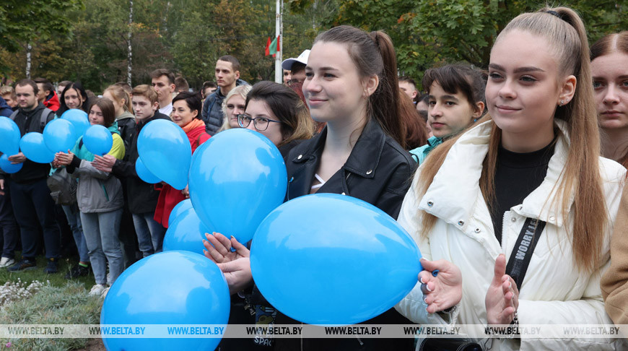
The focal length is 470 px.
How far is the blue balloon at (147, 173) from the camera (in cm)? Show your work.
Opposite edges: (137, 158), (160, 182)
Actual span ≈ 31.0 cm
Span in pixels = √((160 - 137)² + (182 - 158)²) = 33 px
Depth = focal length × actual span / span in pixels = 470 × 31.0 / 33 = 441.5 cm
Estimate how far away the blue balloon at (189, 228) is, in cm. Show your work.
Opposite edges: (166, 231), (210, 231)
Actual span ≈ 22.4 cm
Span in pixels = 210 - 166 = 44 px
Depth = focal length × actual span / span in pixels = 470 × 22.4 / 44 = 239.3 cm
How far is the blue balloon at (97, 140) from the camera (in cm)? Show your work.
Opposite edges: (97, 124), (97, 155)
Actual span ≈ 30.3 cm
Span in pixels = 155 - 124 = 31 px
Depth = focal length × actual span / span in pixels = 470 × 30.3 / 31 = 459.4 cm
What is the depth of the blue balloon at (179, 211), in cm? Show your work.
Opposite edges: (190, 198), (168, 227)
Actual span ≈ 21.2 cm
Span in pixels = √((190 - 168)² + (227 - 198)²) = 36 px
Depth = focal length × actual span / span in pixels = 470 × 21.2 / 36 = 276.8 cm
